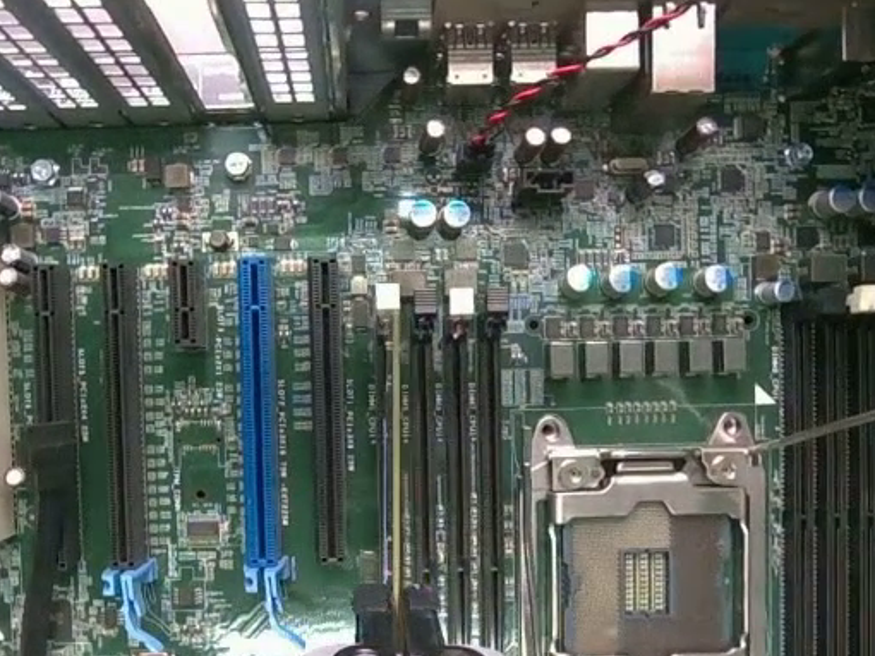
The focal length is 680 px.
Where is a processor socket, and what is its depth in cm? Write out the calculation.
Pixel: (651, 572)
Edge pixels: (522, 566), (765, 561)
Span in the image = sqrt((765 - 522)^2 + (566 - 561)^2) = 243 px
Real span ≈ 7.6 cm
Depth = focal length * real span / span in the image = 680 * 7.6 / 243 = 21.3 cm
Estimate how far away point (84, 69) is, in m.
0.17
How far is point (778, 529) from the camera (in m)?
0.21
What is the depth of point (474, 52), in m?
0.19
